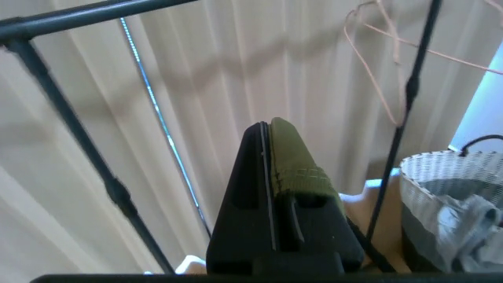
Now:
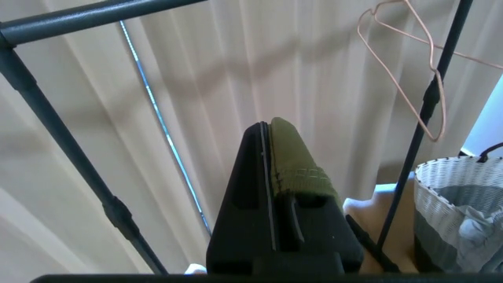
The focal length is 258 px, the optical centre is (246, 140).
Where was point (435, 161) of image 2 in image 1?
[420, 155]
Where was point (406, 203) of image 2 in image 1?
[392, 195]
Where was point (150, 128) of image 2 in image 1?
[148, 120]
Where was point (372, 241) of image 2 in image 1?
[361, 234]
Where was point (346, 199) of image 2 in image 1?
[339, 194]
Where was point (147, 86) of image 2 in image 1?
[146, 81]
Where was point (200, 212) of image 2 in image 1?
[197, 206]
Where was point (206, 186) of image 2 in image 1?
[201, 178]
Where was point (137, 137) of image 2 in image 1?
[135, 129]
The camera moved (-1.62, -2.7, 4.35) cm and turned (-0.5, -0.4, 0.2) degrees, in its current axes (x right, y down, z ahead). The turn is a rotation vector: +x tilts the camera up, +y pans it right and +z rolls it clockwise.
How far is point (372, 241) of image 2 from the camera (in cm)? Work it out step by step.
In image 1: (361, 234)
Lens distortion: small
Without the rotation = (361, 234) rotated by (0.5, 0.4, -0.2) degrees = (363, 231)
Parallax in y = 231 - 241 = -10 px
Pixels from centre = 231 - 140 = 91 px
Depth = (focal length * move down - pixels from centre * move ahead) / parallax = (258 * (-2.7) - 91 * 4.35) / (-10) = (-696.6 - 395.85) / (-10) = -1092.45 / (-10) = 109.2 cm
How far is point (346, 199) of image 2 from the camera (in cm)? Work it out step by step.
In image 1: (339, 194)
Lens distortion: small
Without the rotation = (339, 194) rotated by (0.5, 0.4, -0.2) degrees = (341, 191)
Parallax in y = 191 - 199 = -8 px, too small to triangulate
Estimated depth ~ 126.4 cm
